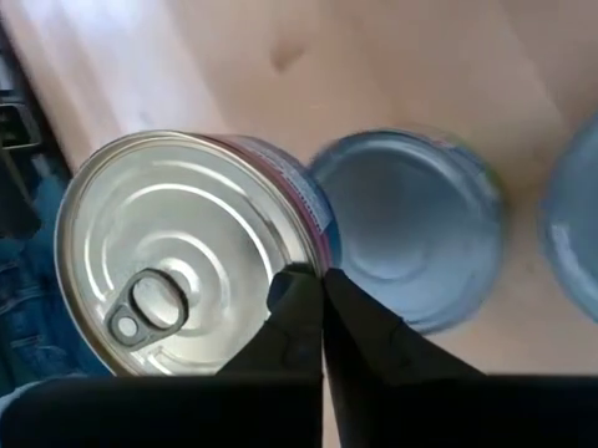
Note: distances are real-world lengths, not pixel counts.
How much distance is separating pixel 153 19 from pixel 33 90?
0.192m

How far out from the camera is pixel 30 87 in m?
0.360

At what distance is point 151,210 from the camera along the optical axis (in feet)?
0.379

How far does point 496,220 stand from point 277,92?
12.6 centimetres

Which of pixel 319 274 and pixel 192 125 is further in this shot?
pixel 192 125

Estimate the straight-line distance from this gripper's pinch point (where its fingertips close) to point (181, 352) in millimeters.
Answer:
48

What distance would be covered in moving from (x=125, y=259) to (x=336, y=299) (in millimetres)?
72

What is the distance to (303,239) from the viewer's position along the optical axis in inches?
4.10

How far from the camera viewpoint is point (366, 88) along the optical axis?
18.5 cm

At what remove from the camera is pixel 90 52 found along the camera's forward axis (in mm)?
295

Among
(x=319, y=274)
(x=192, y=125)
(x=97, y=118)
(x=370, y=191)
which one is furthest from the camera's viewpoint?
(x=97, y=118)

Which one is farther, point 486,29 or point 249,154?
point 486,29

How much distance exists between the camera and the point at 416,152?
0.151 meters

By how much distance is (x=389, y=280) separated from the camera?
0.172 metres

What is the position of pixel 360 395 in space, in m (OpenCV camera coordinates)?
(0.010, 0.029, 0.069)

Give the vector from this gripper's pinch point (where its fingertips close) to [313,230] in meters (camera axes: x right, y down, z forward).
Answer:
(-0.001, -0.017, 0.000)

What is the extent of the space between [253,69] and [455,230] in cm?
13.6

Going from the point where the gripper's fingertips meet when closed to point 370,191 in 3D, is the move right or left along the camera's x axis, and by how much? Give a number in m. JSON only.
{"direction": "right", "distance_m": 0.024}

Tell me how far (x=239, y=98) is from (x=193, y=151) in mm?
132

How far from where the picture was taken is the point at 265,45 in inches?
8.21

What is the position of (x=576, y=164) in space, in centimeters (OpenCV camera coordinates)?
(8.3, -1.8, 12.5)

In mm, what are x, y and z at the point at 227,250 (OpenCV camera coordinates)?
(-20, 7, 112)

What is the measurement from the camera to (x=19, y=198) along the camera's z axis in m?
0.160

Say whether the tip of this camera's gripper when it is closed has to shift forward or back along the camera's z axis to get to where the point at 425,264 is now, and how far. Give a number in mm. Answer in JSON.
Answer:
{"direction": "forward", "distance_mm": 51}

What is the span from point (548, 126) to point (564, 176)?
0.106 ft

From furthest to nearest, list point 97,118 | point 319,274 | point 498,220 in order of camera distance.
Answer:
point 97,118 > point 498,220 > point 319,274
